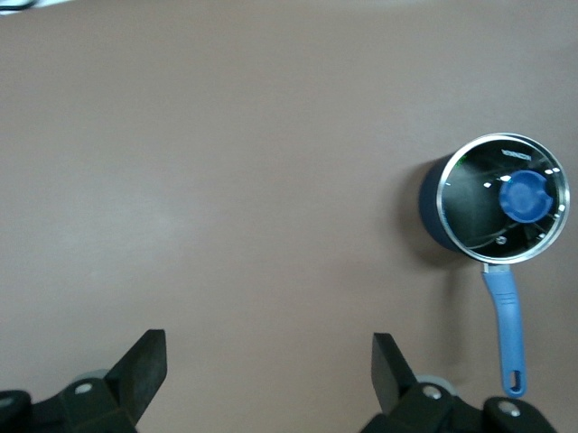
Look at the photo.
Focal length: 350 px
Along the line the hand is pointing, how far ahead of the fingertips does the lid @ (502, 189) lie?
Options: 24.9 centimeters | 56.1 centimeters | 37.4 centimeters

24.9 centimeters

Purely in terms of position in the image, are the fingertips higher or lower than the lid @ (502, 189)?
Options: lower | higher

lower

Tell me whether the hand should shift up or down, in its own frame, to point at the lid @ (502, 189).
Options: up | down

up

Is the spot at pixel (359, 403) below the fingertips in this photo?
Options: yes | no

yes

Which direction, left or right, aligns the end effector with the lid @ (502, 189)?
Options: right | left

right

